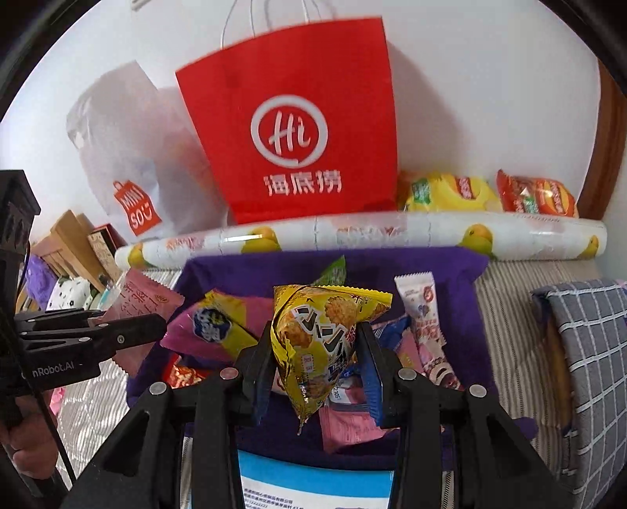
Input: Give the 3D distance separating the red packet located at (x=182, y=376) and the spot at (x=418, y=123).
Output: 431 mm
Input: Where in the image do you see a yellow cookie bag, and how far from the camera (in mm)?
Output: (x=319, y=345), 97 mm
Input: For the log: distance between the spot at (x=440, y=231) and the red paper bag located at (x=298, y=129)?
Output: 183 mm
